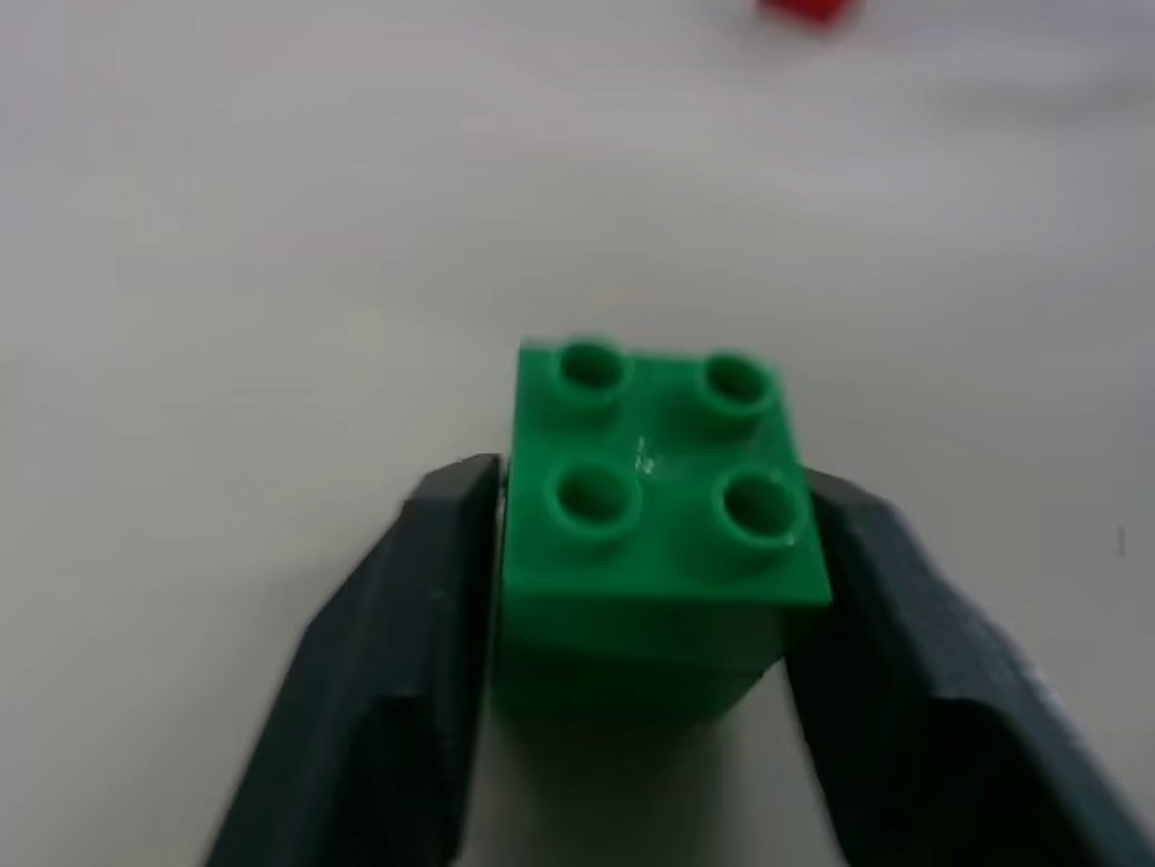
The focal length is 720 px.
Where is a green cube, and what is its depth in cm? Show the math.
Pixel: (663, 551)
Edges: (505, 511), (818, 538)
Apparent span = √((818 - 505)² + (538 - 511)²) = 314 px
Physical span ≈ 3.2 cm
Depth = focal length · physical span / apparent span = 720 · 3.2 / 314 = 7.3 cm
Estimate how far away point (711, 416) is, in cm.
7.7
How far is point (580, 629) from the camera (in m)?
0.07
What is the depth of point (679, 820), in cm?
8.2
